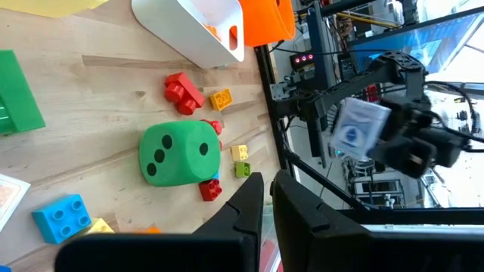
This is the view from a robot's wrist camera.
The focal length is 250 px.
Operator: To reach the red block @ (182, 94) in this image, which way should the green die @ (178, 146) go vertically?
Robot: up
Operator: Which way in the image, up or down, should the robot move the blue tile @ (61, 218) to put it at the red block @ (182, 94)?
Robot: up
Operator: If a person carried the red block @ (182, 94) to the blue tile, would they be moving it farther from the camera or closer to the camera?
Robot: closer
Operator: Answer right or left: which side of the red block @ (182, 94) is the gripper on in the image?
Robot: right
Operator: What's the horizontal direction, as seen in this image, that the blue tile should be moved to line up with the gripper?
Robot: right
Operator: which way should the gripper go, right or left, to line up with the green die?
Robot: left
